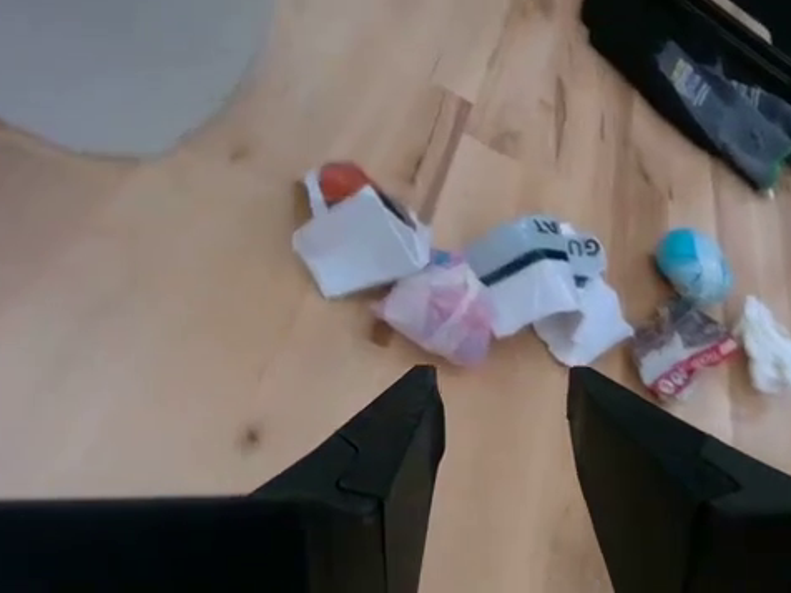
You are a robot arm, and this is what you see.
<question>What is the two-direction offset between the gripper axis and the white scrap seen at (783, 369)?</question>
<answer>7.9 in to the right, then 4.2 in down</answer>
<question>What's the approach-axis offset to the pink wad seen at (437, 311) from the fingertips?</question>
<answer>4.9 in</answer>
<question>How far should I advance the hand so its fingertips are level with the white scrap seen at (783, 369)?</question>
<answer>8.5 in</answer>
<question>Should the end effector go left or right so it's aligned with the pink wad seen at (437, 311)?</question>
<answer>left</answer>
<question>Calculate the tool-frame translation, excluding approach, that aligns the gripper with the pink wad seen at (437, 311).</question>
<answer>0.8 in to the left, then 1.2 in down</answer>
